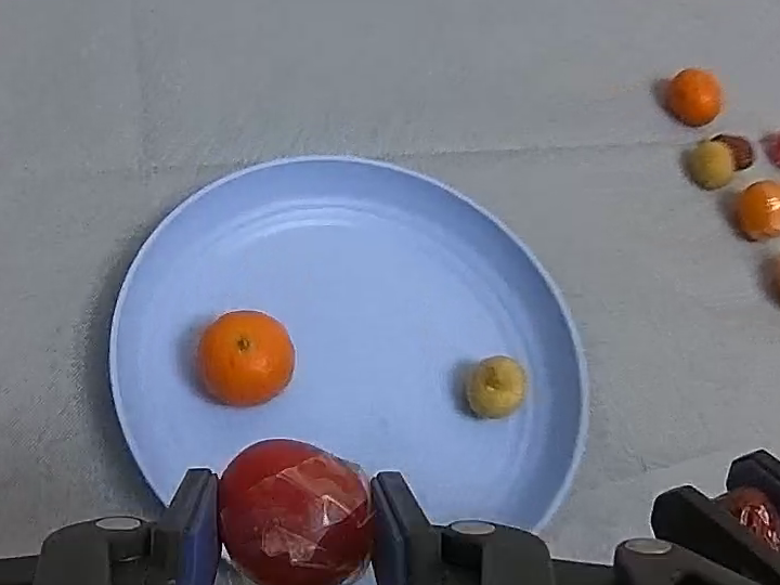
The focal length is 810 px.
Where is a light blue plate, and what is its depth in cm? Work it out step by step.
Pixel: (378, 245)
Opposite edges: (111, 316), (583, 355)
Size in pixels = sqrt((583 - 111)**2 + (355 - 316)**2) = 474 px
Real size ~ 19.9 cm
Distance from the camera = focal length * real size / size in pixels = 810 * 19.9 / 474 = 34.0 cm
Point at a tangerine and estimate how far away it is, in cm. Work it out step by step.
Pixel: (245, 355)
Opposite edges: (196, 359), (295, 359)
Size in pixels = 295 - 196 = 99 px
Real size ~ 3.8 cm
Distance from the camera = focal length * real size / size in pixels = 810 * 3.8 / 99 = 31.1 cm
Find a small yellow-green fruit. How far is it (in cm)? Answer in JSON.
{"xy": [494, 388], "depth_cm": 32.4}
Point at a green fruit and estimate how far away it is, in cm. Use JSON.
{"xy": [711, 164], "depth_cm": 42.6}
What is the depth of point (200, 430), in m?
0.310
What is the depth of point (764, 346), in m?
0.384
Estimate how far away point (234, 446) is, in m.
0.310
